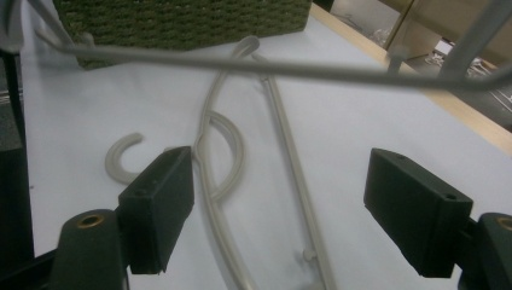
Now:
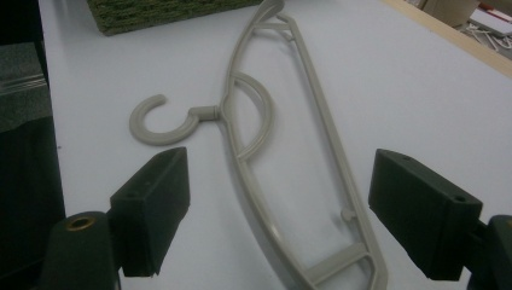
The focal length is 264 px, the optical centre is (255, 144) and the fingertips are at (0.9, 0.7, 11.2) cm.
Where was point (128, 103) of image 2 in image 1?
[104, 141]
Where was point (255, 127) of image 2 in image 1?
[227, 167]
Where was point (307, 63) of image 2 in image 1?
[278, 103]
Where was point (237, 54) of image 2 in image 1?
[213, 92]
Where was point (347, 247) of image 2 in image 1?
[307, 285]
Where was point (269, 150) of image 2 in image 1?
[240, 190]
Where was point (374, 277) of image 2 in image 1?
out of view
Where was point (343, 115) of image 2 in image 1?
[310, 154]
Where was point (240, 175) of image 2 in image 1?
[211, 215]
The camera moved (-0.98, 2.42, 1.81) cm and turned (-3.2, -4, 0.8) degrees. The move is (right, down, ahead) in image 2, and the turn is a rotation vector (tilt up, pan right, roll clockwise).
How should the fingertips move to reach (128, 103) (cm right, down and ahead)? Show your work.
In image 1: (104, 141)
Lens distortion: small
With the camera's turn undone = (104, 141) rotated by (3.2, 4, -0.8) degrees = (127, 129)
Shift in y = 129 - 103 = 26 px
Pixels from centre = 129 - 144 = -15 px
Depth = (focal length × move down - pixels from centre × move ahead) / shift = (264 × 2.42 - (-15) × 1.81) / 26 = (638.88 - (-27.15)) / 26 = 666.03 / 26 = 25.6 cm
Right of the camera ≈ -12.4 cm
Down from the camera ≈ -4.1 cm
From the fingertips = (right, down, depth) - fingertips = (-12.4, -4.1, 25.6) - (0.9, 0.7, 11.2) = (-13.3, -4.8, 14.4) cm
Between the fingers? no
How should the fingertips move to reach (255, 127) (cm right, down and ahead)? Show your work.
In image 1: (227, 167)
Lens distortion: small
With the camera's turn undone = (227, 167) rotated by (3.2, 4, -0.8) degrees = (246, 152)
Shift in y = 152 - 127 = 25 px
Pixels from centre = 152 - 144 = 8 px
Depth = (focal length × move down - pixels from centre × move ahead) / shift = (264 × 2.42 - 8 × 1.81) / 25 = (638.88 - 14.48) / 25 = 624.4 / 25 = 25.0 cm
Right of the camera = (x - centre x) × depth / focal length = (255 - 255) × 25.0 / 264 = 0.0 cm
Down from the camera = (y - centre y) × depth / focal length = (127 - 144) × 25.0 / 264 = -1.6 cm
From the fingertips = (right, down, depth) - fingertips = (0.0, -1.6, 25.0) - (0.9, 0.7, 11.2) = (-0.9, -2.3, 13.8) cm
Between the fingers? no
